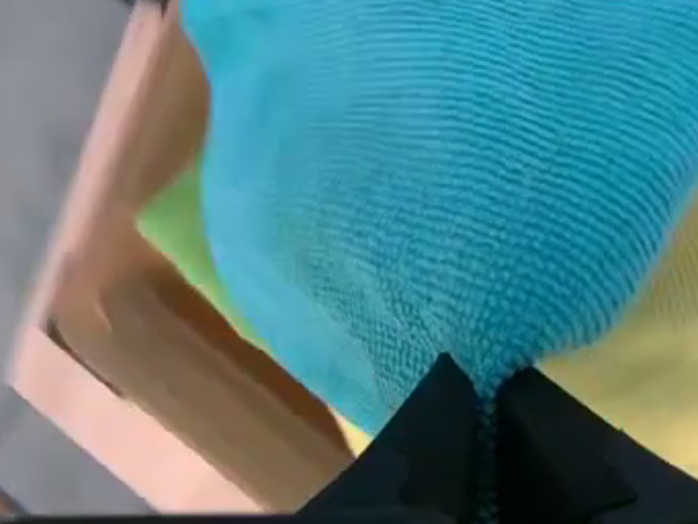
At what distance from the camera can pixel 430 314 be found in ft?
0.348

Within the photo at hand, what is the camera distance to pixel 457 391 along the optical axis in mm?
87

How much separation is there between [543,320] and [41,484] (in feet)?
8.368

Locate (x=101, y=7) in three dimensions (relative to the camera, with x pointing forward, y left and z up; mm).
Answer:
(1355, 483, 502)

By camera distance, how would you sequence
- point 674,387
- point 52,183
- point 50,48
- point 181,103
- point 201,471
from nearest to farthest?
point 674,387, point 181,103, point 201,471, point 50,48, point 52,183

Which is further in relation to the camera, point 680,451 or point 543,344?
point 680,451

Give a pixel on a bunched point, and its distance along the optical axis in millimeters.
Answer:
[457, 346], 101 millimeters

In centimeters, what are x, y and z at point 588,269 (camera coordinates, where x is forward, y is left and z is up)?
(9.7, -3.6, -0.1)

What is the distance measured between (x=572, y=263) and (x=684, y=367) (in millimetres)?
75

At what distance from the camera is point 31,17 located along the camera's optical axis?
1454 mm

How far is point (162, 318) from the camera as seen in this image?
1.075ft

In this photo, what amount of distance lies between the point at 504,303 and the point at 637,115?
0.037 meters

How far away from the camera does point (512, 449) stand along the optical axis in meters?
0.081

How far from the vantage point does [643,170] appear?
0.099m

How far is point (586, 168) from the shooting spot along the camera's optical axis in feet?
0.331

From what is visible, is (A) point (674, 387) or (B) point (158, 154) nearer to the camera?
(A) point (674, 387)

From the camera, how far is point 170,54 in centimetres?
21.7

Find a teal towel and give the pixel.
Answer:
(449,158)

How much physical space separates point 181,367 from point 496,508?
250 millimetres
